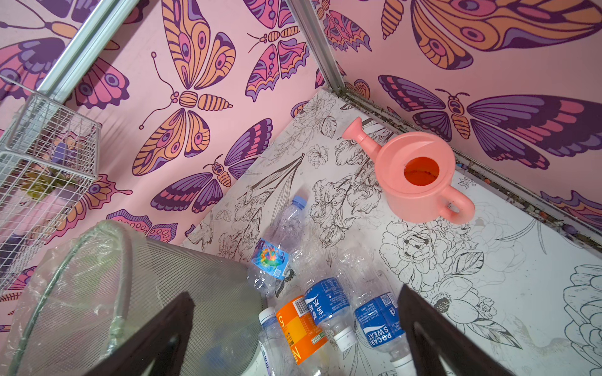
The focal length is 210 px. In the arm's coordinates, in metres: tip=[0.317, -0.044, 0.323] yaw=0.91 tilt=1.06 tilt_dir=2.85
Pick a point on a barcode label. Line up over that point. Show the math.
Barcode label: at (299, 304)
Where the gripper would land: (403, 305)
Offset right in the picture ~ -0.154 m
Offset up in the picture ~ -0.001 m
Picture right, in the arm's axes = (cos(yaw), sin(yaw)) = (cos(0.91), sin(0.91)) = (0.614, 0.790)
Picture up, in the arm's axes = (-sin(yaw), cos(yaw)) = (-0.790, 0.614)
Move = offset right * picture right + offset up * picture up = -0.154 * (0.614, 0.790) + (-0.001) * (-0.790, 0.614) = (-0.094, -0.122) m
Target = tip + move = (0.317, -0.044) + (-0.094, -0.122) = (0.223, -0.166) m
Length of the move = sqrt((-0.094)**2 + (-0.122)**2) = 0.154 m
Lined up already (within 0.02 m)? 0.154 >= 0.02, so no
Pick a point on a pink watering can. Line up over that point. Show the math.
Pink watering can: at (414, 162)
Where the gripper would land: (403, 305)
Offset right in the picture ~ 0.064 m
Offset up in the picture ~ 0.162 m
Picture right, in the arm's axes = (cos(yaw), sin(yaw)) = (cos(0.91), sin(0.91)) = (0.614, 0.790)
Picture up, in the arm's axes = (-sin(yaw), cos(yaw)) = (-0.790, 0.614)
Move = offset right * picture right + offset up * picture up = 0.064 * (0.614, 0.790) + 0.162 * (-0.790, 0.614) = (-0.089, 0.150) m
Target = tip + move = (0.317, -0.044) + (-0.089, 0.150) = (0.228, 0.106) m
Length of the move = sqrt((-0.089)**2 + 0.150**2) = 0.174 m
Lined up already (within 0.02 m)? 0.174 >= 0.02, so no
